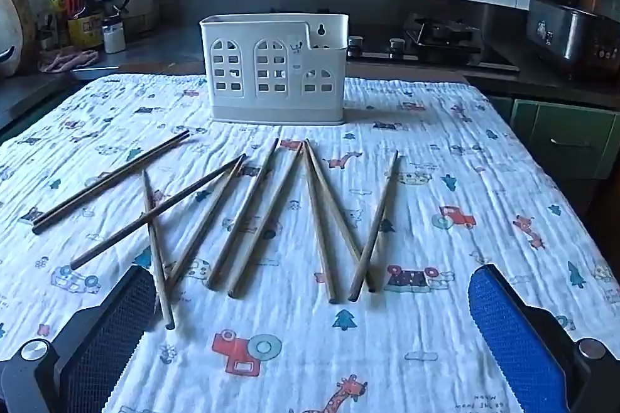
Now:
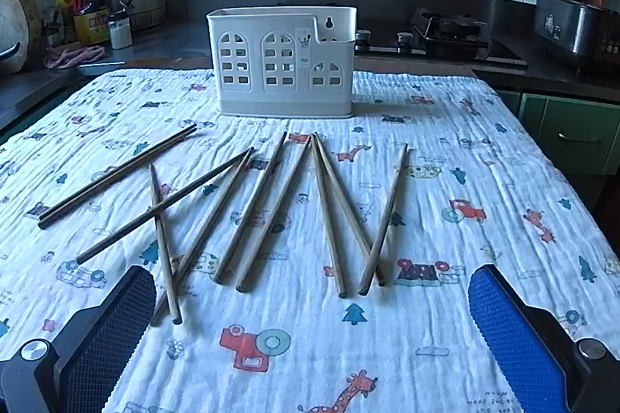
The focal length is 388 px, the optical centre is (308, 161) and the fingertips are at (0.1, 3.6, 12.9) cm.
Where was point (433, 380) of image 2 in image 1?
[422, 384]
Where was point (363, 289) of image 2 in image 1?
[353, 295]
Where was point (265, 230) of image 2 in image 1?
[257, 236]
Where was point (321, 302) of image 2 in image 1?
[312, 307]
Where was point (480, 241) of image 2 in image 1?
[469, 248]
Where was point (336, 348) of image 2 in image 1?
[326, 352]
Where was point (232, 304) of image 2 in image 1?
[224, 309]
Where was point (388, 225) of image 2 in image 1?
[378, 231]
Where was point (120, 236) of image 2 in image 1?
[113, 242]
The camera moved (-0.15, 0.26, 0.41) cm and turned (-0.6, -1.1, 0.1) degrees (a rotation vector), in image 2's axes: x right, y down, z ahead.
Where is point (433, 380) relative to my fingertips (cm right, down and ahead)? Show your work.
Same point in image 1: (422, 384)
Lens distortion: too large to triangulate
Depth by eye ≈ 20.1 cm
Right of the camera ≈ 7.7 cm
Down from the camera ≈ 13.4 cm
From the fingertips = (right, down, depth) - fingertips = (7.7, 13.4, 20.1) - (0.1, 3.6, 12.9) = (7.6, 9.8, 7.2) cm
Is that point where the fingertips would close? no
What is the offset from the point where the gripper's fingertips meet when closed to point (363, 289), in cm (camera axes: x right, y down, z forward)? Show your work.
Same point in image 1: (353, 295)
Lens distortion: small
Without the rotation = (353, 295) rotated by (0.6, 1.1, -0.1) degrees = (361, 291)
Parallax in x = 361 - 363 = -2 px, too small to triangulate
Depth by eye ≈ 25.9 cm
Right of the camera ≈ 3.9 cm
Down from the camera ≈ 9.0 cm
From the fingertips = (right, down, depth) - fingertips = (3.9, 9.0, 25.9) - (0.1, 3.6, 12.9) = (3.8, 5.4, 13.0) cm
Is that point where the fingertips would close? no
